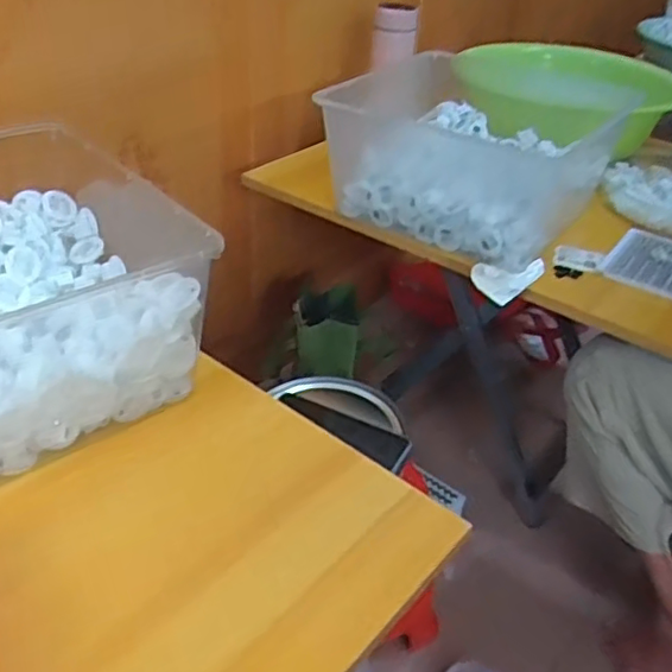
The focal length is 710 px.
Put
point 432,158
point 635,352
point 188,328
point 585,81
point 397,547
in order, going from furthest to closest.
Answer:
point 585,81, point 432,158, point 635,352, point 188,328, point 397,547

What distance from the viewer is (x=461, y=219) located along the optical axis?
75.3cm

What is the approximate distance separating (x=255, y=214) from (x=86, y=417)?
2.138 feet

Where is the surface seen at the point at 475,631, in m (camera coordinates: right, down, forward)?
(0.202, 0.427, 1.022)

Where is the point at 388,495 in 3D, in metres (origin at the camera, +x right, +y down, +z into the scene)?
(0.038, 0.114, 0.505)

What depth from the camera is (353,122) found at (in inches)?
30.99

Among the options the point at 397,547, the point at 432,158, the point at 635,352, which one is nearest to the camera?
the point at 397,547

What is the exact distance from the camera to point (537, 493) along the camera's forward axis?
1054 mm

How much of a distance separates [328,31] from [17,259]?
61.3 centimetres

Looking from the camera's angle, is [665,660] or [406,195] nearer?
[406,195]

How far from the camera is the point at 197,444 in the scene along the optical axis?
0.541m

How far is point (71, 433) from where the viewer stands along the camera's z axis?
0.515 metres

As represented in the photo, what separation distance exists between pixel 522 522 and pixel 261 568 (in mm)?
709

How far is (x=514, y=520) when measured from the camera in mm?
1083

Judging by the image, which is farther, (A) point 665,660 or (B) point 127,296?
(A) point 665,660

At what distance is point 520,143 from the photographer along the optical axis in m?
0.890

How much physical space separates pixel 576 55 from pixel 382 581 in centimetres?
84.7

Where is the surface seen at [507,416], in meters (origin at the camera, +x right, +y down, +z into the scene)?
(0.260, 0.122, 1.072)

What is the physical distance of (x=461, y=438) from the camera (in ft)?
4.248

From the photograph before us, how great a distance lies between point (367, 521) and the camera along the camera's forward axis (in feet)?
1.610

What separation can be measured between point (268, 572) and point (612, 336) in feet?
1.455

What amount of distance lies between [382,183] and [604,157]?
27.9cm

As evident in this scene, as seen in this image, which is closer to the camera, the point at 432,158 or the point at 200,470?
the point at 200,470
